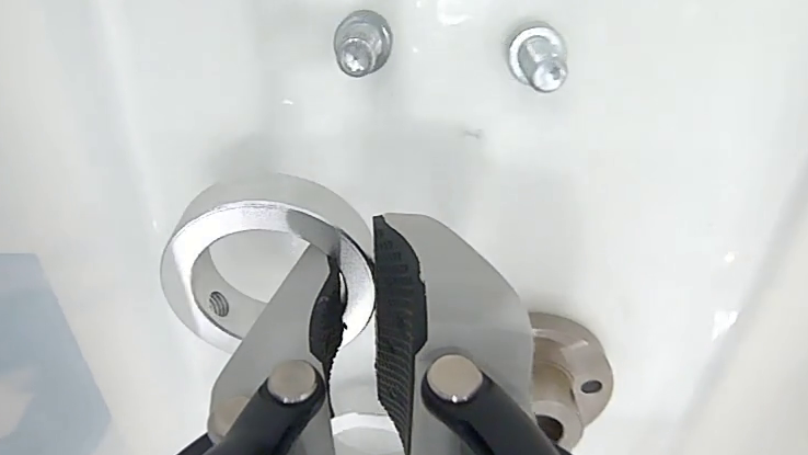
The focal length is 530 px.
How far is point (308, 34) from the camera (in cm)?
12.0
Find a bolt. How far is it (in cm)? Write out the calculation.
Pixel: (365, 36)
Edges: (335, 54), (390, 30)
Span in the image = √((390 − 335)² + (54 − 30)²) = 60 px
Real span ≈ 1.4 cm
Distance = focal length × real span ÷ span in the image = 530 × 1.4 ÷ 60 = 12.4 cm
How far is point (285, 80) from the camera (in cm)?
12.7
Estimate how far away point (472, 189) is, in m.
0.140
